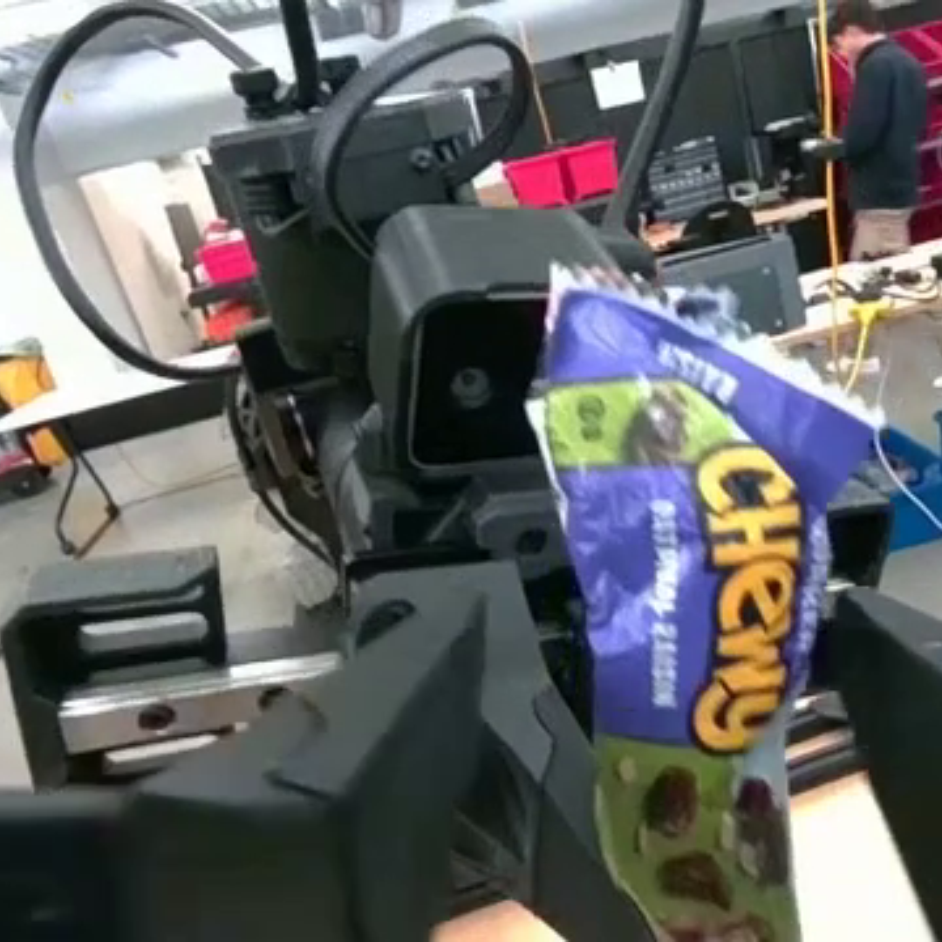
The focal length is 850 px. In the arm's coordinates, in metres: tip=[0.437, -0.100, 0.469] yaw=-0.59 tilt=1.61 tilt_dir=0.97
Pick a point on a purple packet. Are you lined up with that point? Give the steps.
Purple packet: at (707, 448)
Where the gripper would land if lowered vertically: (661, 619)
Error right in the picture ≈ 0.010 m
Error up in the picture ≈ -0.008 m, ignoring height (the point only appears above the landing spot because of the viewpoint)
Picture right, in the arm's axes = (cos(yaw), sin(yaw)) = (cos(-0.59), sin(-0.59)) = (0.831, -0.556)
Picture up, in the arm's axes = (-sin(yaw), cos(yaw)) = (0.556, 0.831)
Move = error right · picture right + error up · picture up = 0.010 · (0.831, -0.556) + (-0.008) · (0.556, 0.831) = (0.004, -0.012) m
Target = tip + move = (0.437, -0.100) + (0.004, -0.012) = (0.441, -0.112) m
Length of the move = √(0.004² + (-0.012)²) = 0.013 m
Lined up (within 0.02 m)? 0.013 < 0.02, so yes
